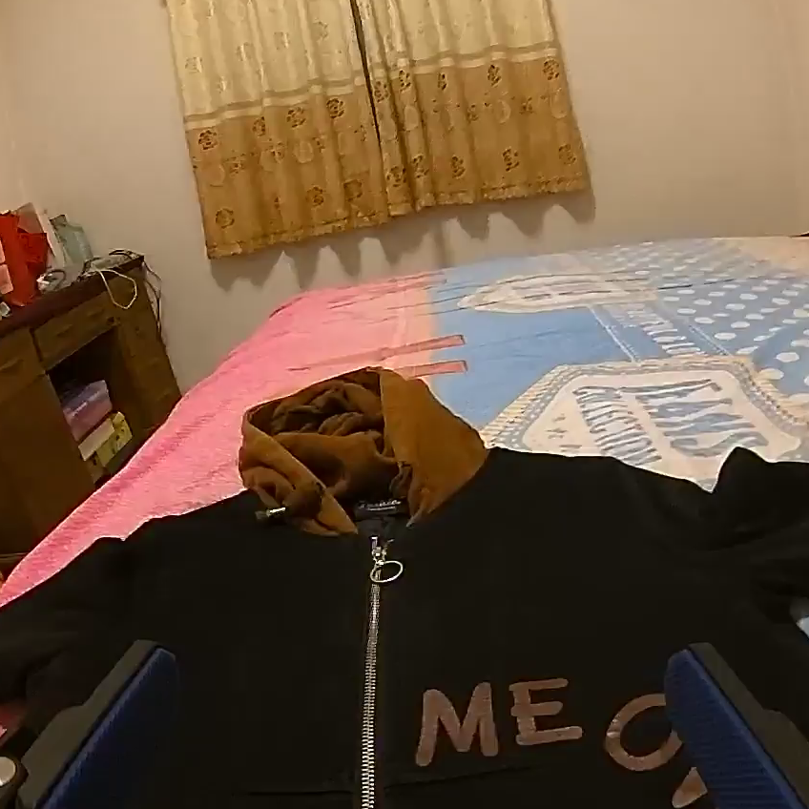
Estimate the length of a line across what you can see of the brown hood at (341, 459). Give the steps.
Actual span ≈ 18.6 cm
Endpoints: (250, 489), (463, 421)
Apparent span = √((463 − 250)² + (489 − 421)²) = 224 px
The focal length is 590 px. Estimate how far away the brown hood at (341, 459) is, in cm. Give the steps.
Depth = focal length × actual span / apparent span = 590 × 18.6 / 224 = 49.0 cm
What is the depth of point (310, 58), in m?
1.591
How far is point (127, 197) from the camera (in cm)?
188.1
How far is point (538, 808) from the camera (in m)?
0.218
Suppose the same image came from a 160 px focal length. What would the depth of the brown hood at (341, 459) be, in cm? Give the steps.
Depth = focal length × actual span / apparent span = 160 × 18.6 / 224 = 13.3 cm
